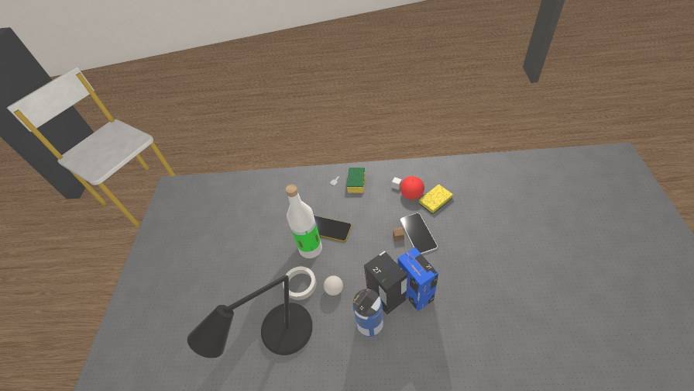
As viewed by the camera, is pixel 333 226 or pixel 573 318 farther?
pixel 333 226

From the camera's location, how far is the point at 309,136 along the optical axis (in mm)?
2947

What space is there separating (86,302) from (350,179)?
1.87 metres

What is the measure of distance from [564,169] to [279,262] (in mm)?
1036

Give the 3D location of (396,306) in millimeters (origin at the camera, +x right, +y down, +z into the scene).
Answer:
(142, 317, 1096)

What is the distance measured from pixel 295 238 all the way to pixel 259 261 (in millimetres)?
171

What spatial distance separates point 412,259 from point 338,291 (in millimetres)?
246

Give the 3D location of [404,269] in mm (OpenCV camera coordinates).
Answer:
(151, 194, 1008)

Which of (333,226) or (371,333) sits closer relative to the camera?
(371,333)

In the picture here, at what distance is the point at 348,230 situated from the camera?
1272mm

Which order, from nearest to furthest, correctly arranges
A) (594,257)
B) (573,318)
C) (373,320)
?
1. (373,320)
2. (573,318)
3. (594,257)

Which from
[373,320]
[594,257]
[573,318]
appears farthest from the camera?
[594,257]

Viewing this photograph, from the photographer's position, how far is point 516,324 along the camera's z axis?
3.396ft

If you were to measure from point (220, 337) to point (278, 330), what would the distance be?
0.903ft

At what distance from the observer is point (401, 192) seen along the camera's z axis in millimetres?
1314

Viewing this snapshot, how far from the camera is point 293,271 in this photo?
1.18 m

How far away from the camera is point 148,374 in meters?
1.05

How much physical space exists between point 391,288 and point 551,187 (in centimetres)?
72.1

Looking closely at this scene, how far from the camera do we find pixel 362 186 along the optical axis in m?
1.35

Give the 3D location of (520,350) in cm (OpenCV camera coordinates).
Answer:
(44.7, 39.9, 99.3)

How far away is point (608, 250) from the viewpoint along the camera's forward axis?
114.3 cm

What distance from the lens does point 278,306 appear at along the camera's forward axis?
1.11m
